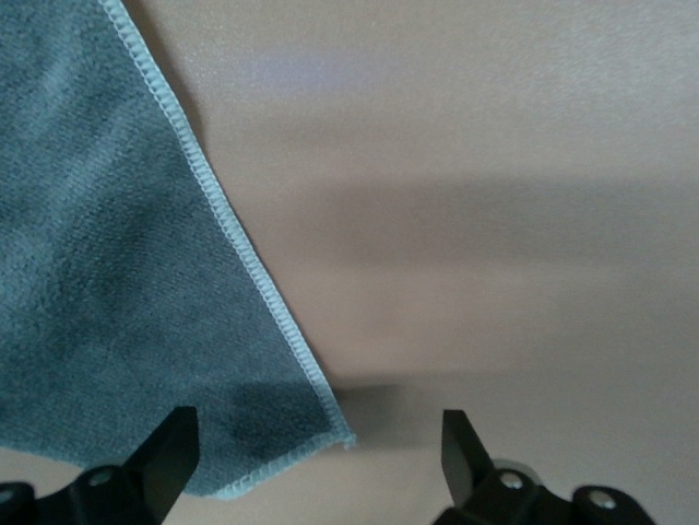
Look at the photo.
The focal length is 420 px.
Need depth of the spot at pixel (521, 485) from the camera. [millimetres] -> The spot at pixel (521, 485) sits about 101 mm away.
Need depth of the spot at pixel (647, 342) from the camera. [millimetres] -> The spot at pixel (647, 342) sits about 162 mm away.
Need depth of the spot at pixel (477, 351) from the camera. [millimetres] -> The spot at pixel (477, 351) sits about 162 mm away.
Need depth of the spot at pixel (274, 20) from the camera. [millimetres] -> The spot at pixel (274, 20) sits about 131 mm away.
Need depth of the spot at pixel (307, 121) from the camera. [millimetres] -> The spot at pixel (307, 121) sits about 139 mm away.
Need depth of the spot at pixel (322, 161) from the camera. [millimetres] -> The spot at pixel (322, 161) sits about 143 mm away.
